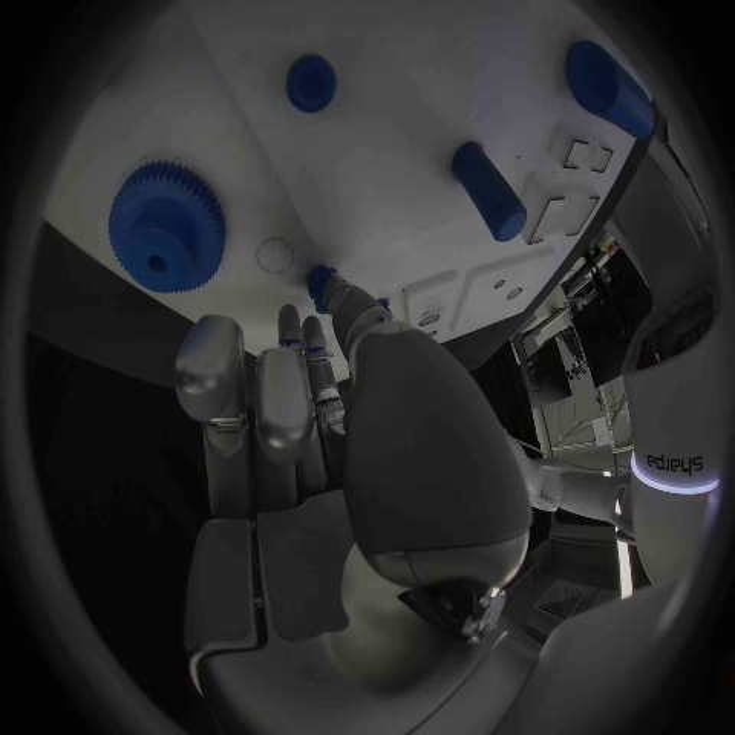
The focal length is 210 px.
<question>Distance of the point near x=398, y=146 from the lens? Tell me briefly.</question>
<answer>6.3 cm.</answer>
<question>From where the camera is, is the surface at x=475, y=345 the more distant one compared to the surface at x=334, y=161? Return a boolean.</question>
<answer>True</answer>
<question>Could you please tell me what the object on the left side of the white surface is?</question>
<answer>It is a large blue gear with a raised hub in the middle.</answer>
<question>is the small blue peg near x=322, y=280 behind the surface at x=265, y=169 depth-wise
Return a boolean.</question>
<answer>True</answer>
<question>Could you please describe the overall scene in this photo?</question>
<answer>A grey robotic hand reaches toward a white work surface that holds several blue parts, including a toothed gear and some cylindrical pieces. The view is a dark, round fisheye image, with another part of the robot and some equipment visible on the right.</answer>
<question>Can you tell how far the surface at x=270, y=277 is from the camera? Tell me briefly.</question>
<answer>I'd estimate 12.3 cm.</answer>
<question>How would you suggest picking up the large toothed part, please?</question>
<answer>Grip it gently by its raised central hub.</answer>
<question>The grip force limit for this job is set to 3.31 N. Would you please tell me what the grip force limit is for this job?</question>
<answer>The grip force limit is 3.31 N.</answer>
